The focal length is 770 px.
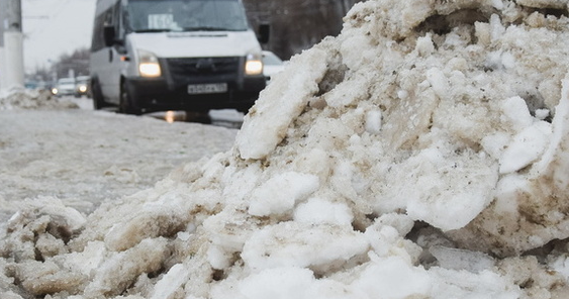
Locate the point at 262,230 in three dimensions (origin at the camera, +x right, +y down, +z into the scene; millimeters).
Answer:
(-66, 237, 2248)

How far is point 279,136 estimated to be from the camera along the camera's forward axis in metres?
2.85

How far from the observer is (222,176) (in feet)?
9.76

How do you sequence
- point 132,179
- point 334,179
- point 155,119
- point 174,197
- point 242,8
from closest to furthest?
point 334,179 → point 174,197 → point 132,179 → point 155,119 → point 242,8

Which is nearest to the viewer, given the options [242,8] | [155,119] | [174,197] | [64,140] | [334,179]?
[334,179]

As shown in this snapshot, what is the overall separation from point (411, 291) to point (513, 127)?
684 mm

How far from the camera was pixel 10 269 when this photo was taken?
259cm

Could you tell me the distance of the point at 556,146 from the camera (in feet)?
6.81

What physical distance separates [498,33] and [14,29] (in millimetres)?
15592

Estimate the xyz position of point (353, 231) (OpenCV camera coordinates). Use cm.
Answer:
(19, 23, 216)

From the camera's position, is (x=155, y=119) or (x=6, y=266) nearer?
(x=6, y=266)

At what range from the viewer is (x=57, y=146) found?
7048mm

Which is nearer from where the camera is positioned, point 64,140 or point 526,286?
point 526,286

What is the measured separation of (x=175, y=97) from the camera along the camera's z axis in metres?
11.8

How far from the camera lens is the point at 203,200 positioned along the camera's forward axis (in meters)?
2.75

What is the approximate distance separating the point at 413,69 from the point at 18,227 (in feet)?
5.46

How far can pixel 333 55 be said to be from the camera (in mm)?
3257

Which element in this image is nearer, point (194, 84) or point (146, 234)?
point (146, 234)

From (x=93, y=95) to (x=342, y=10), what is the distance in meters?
33.3

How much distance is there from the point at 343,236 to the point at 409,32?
46.8 inches

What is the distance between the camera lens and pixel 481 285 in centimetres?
206

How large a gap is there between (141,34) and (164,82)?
3.29 ft

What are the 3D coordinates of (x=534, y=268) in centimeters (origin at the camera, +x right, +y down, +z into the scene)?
(66, 32, 210)
